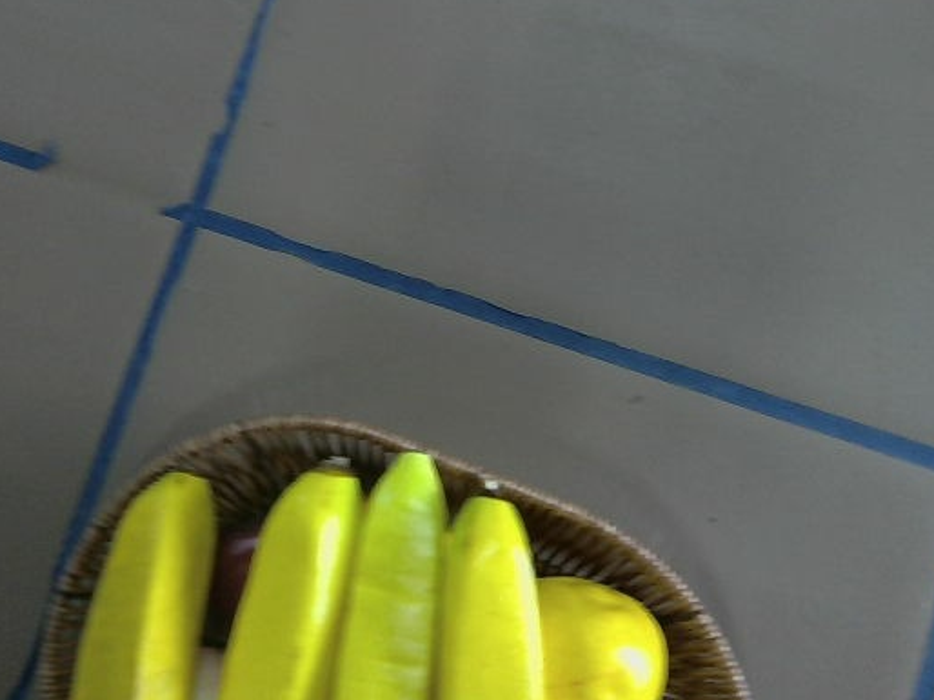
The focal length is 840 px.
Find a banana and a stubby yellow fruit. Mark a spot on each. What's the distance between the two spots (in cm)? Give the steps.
Banana: pixel (142, 624), depth: about 31.6 cm
Stubby yellow fruit: pixel (604, 642), depth: about 31.9 cm
Gap in the image plane: about 17.4 cm
Depth gap = 31.9 - 31.6 = 0.3 cm
Distance = sqrt(gap in the image plane^2 + depth gap^2) = sqrt(17.4^2 + 0.3^2) = 17.4 cm
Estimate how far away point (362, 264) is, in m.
0.428
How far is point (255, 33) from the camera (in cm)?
45.1
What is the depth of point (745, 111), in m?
0.419
